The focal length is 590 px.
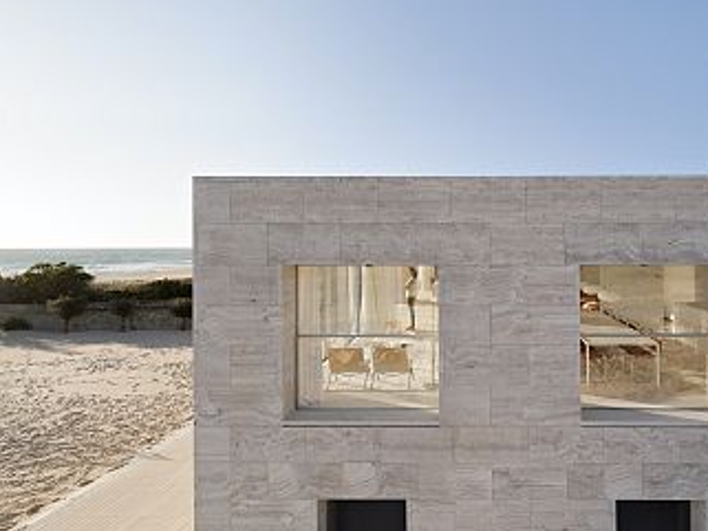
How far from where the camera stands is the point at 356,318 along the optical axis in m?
7.54

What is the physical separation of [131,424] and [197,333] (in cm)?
1486

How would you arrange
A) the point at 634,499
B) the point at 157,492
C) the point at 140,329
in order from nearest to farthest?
the point at 634,499, the point at 157,492, the point at 140,329

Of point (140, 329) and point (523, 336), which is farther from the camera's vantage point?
point (140, 329)

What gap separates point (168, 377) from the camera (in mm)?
27485

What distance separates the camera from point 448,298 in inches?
272

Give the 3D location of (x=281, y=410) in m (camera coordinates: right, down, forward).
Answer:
(-0.81, 1.72, 7.21)

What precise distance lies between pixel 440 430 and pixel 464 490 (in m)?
0.75

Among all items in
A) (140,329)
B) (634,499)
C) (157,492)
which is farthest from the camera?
(140,329)

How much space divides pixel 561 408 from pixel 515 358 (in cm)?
80

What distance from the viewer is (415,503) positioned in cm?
701

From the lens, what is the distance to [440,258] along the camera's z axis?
6856mm

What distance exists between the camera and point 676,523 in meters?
7.41

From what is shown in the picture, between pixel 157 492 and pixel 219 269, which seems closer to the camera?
pixel 219 269

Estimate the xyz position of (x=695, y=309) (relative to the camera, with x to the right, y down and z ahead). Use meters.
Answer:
(4.35, 0.57, 7.08)

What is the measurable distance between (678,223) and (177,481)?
12.4 m

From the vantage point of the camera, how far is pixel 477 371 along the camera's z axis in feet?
22.6

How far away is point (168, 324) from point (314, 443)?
3599 cm

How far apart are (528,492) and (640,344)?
2.30 metres

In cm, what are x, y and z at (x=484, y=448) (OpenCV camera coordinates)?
(156, 215, 689)

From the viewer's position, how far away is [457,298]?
688 centimetres

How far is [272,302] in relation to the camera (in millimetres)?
7165

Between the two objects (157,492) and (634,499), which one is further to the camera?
(157,492)
